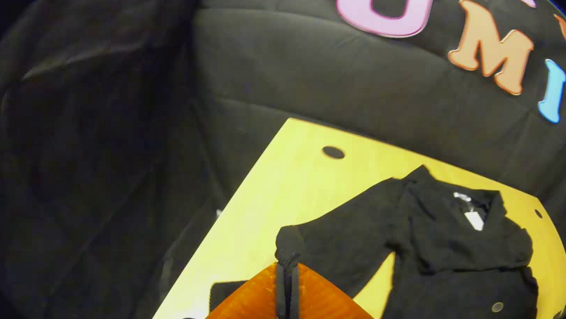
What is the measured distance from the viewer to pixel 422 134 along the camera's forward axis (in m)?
0.60

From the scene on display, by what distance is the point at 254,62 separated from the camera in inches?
24.13

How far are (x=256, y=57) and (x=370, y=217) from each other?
1.888ft

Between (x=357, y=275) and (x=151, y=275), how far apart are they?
0.68 meters

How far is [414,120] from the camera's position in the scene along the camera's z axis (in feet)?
1.93

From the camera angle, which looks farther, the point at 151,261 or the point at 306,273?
the point at 151,261

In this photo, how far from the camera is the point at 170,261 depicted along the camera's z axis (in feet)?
2.16

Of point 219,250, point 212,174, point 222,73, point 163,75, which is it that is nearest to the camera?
point 219,250

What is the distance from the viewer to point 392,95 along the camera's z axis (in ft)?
1.86

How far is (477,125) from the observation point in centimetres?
51.0

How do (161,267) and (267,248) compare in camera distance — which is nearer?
(267,248)

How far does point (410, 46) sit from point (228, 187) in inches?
36.16

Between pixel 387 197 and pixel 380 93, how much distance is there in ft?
1.22

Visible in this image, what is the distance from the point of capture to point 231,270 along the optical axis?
0.22 metres

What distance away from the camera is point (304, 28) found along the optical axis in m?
0.53

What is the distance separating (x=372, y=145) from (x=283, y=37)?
0.43m

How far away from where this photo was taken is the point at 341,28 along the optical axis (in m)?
0.50

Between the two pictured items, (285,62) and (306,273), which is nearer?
(306,273)

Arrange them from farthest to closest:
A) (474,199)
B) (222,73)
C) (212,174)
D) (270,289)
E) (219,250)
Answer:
(212,174)
(222,73)
(474,199)
(219,250)
(270,289)

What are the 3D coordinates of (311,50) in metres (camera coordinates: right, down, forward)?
(0.077, -0.352, 0.557)

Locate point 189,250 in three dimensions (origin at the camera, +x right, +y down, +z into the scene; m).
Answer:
(-0.390, 0.418, 0.785)

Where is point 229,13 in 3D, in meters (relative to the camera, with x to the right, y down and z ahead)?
(-0.169, -0.516, 0.537)

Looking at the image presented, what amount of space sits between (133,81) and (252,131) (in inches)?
17.07
